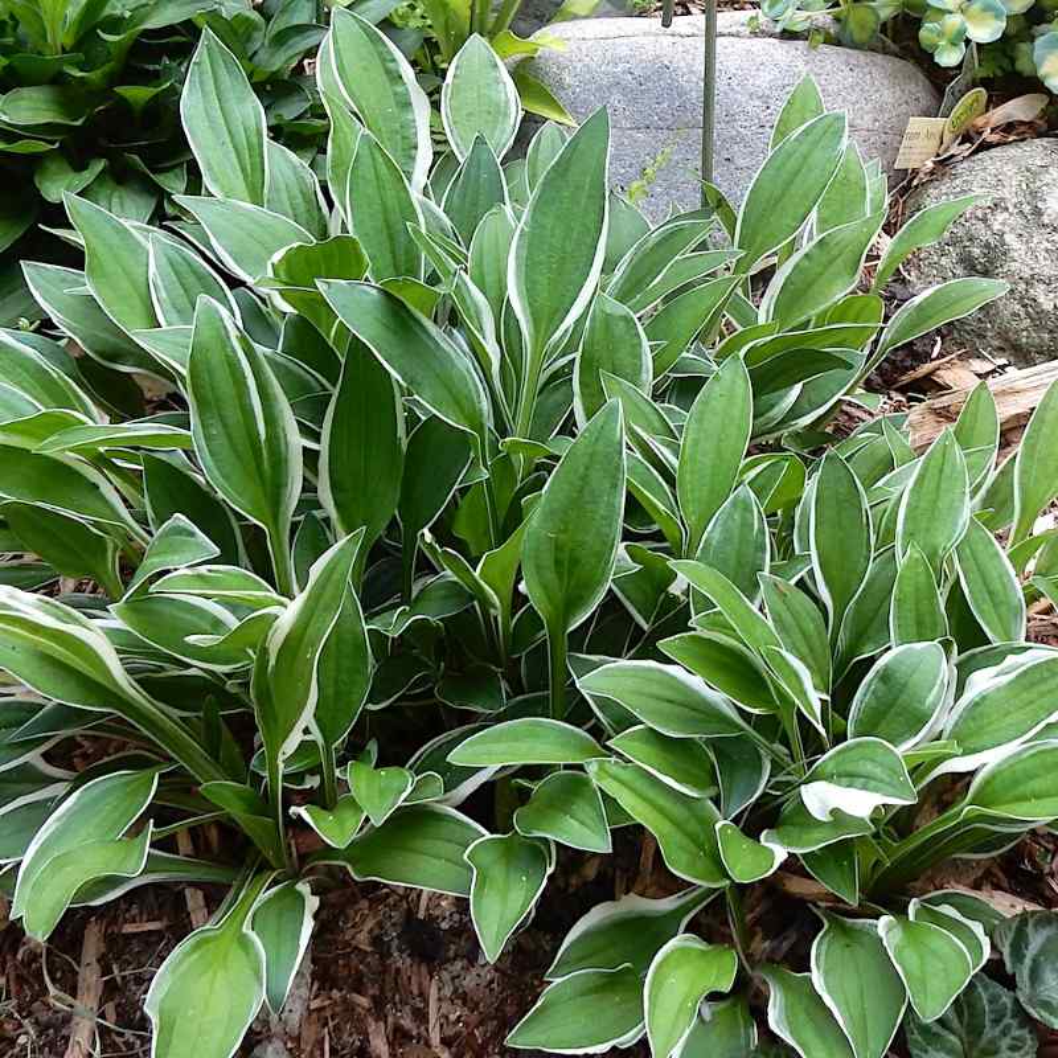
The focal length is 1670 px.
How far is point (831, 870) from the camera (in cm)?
74.8
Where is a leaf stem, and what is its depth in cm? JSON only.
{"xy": [278, 804], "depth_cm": 78.4}
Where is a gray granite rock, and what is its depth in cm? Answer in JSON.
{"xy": [745, 95], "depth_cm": 134.7}
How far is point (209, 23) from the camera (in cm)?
126.8
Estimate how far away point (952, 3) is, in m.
1.307
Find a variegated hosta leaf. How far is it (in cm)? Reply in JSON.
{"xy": [82, 847], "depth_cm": 72.7}
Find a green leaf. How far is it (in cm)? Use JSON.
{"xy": [244, 429], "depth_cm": 79.0}
